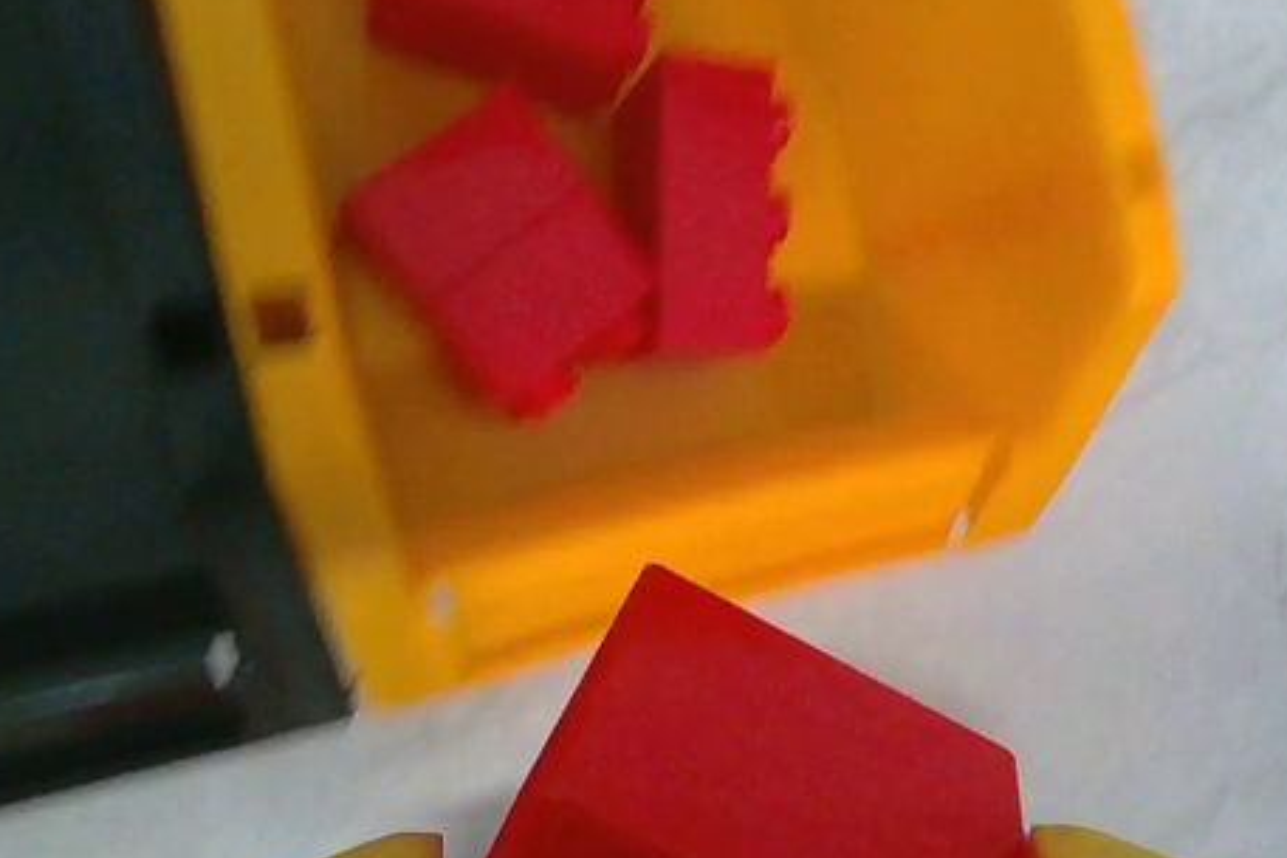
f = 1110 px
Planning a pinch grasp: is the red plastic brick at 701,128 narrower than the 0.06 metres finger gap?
Yes
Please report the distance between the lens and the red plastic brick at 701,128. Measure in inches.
Approximately 7.1 inches
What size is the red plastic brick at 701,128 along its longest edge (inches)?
Approximately 1.9 inches
